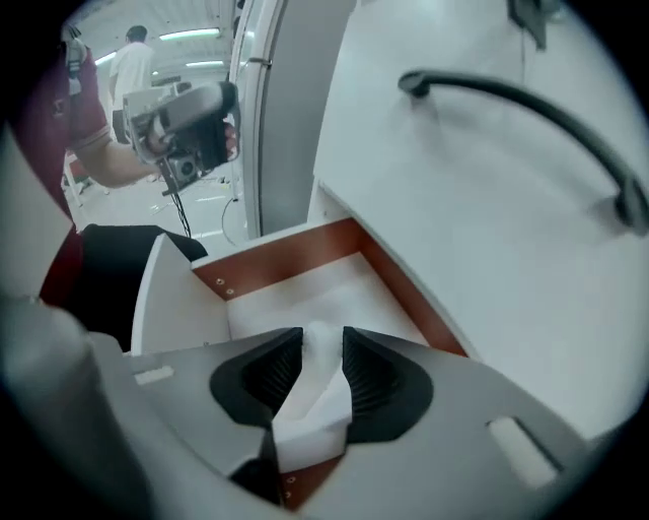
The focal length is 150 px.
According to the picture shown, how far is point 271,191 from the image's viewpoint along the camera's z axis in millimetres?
514

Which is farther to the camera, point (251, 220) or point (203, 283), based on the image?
point (251, 220)

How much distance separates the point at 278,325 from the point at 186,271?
148 millimetres

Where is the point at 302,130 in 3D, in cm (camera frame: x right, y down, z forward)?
(-7.4, -40.8, 42.0)

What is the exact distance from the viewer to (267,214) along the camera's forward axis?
22.46 inches

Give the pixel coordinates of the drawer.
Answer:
(288, 259)

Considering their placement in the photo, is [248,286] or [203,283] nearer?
[203,283]

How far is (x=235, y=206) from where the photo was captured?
2.892 feet

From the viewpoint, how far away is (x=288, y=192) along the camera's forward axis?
55.6 centimetres

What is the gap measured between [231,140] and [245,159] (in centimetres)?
34.3

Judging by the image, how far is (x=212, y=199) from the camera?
0.896 meters

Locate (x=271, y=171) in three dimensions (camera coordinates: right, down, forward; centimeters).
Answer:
(-18.2, -28.3, 46.4)

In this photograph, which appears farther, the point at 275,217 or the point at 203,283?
the point at 275,217

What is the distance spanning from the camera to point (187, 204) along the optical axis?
0.835m

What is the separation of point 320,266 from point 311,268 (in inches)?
0.70

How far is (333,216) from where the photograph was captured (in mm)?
213

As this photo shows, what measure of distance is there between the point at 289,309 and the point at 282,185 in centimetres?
45.5

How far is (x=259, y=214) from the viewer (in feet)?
1.777
